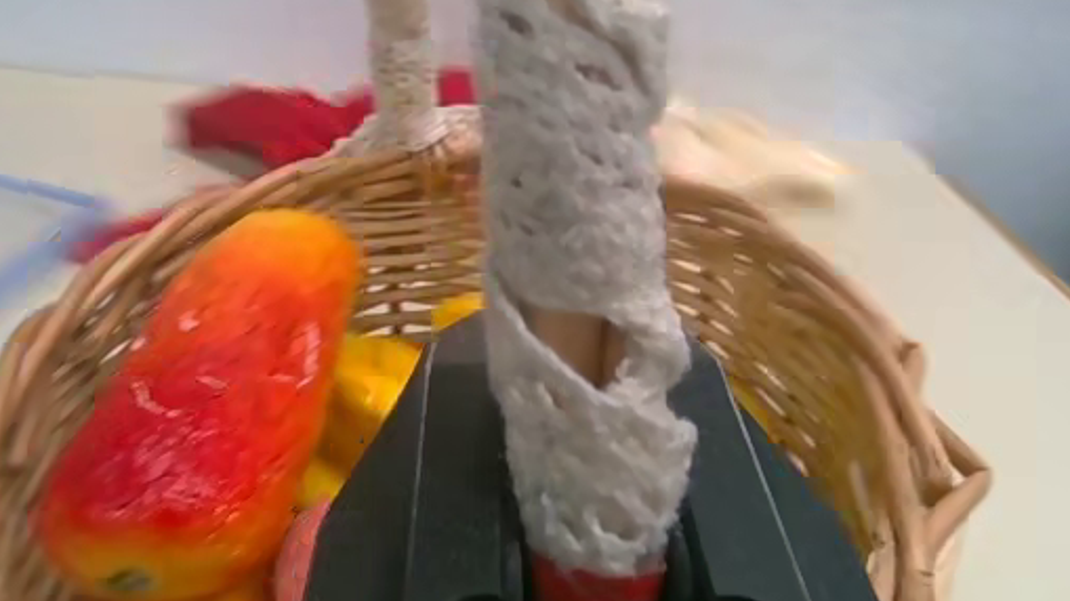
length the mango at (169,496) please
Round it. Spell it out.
Eleven centimetres.

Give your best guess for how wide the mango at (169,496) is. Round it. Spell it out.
Five centimetres.

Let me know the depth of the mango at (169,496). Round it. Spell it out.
Sixteen centimetres.

